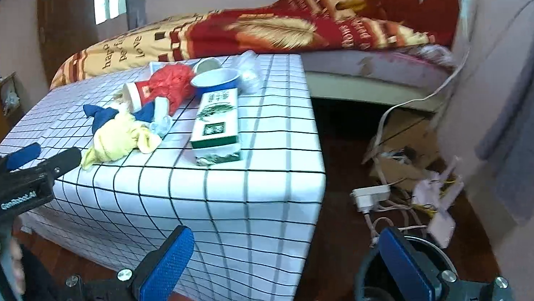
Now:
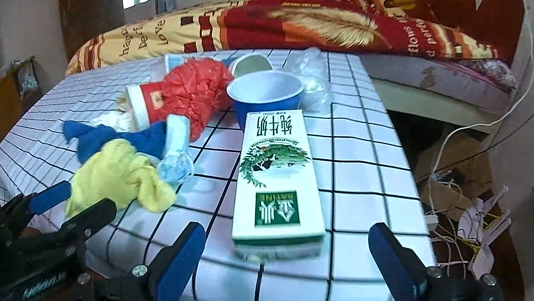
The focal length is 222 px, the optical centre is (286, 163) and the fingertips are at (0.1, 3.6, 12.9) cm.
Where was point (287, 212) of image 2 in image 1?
[219, 129]
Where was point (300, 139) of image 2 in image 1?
[232, 101]
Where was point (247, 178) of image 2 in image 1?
[200, 120]
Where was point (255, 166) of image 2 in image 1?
[205, 115]
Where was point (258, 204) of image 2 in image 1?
[205, 128]
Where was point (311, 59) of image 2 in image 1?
[247, 58]
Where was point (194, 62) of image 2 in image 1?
[170, 66]
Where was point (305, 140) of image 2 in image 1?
[234, 101]
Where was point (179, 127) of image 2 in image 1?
[163, 103]
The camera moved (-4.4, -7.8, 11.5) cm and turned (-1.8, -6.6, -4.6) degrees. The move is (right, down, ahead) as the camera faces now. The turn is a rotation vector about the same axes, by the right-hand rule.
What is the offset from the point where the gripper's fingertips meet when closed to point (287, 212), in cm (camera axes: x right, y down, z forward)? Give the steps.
In image 1: (219, 129)
Lens distortion: small
With the camera's turn undone = (219, 129) rotated by (1.8, 6.6, 4.6) degrees = (249, 119)
Shift in y = 119 - 212 = -93 px
Pixels from centre = 119 - 163 = -44 px
Depth = (focal length × move down - pixels from centre × move ahead) / shift = (222 × (-7.8) - (-44) × 11.5) / (-93) = (-1731.6 - (-506)) / (-93) = -1225.6 / (-93) = 13.2 cm
Right of the camera = (x - centre x) × depth / focal length = (287 - 286) × 13.2 / 222 = 0.1 cm
Down from the camera = (y - centre y) × depth / focal length = (212 - 163) × 13.2 / 222 = 2.9 cm
Offset = (right, down, depth) - fingertips = (0.1, 2.9, 13.2) - (0.1, 3.6, 12.9) = (0.0, -0.7, 0.3) cm
Would the fingertips close on that exact spot? yes
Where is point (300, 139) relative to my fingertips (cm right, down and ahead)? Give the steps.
In image 1: (232, 101)
Lens distortion: too large to triangulate
Depth by eye ≈ 17.1 cm
Right of the camera = (x - centre x) × depth / focal length = (300 - 286) × 17.1 / 222 = 1.1 cm
Down from the camera = (y - centre y) × depth / focal length = (139 - 163) × 17.1 / 222 = -1.8 cm
Offset = (right, down, depth) - fingertips = (1.1, -1.8, 17.1) - (0.1, 3.6, 12.9) = (1.0, -5.4, 4.2) cm
Would the fingertips close on that exact spot? no
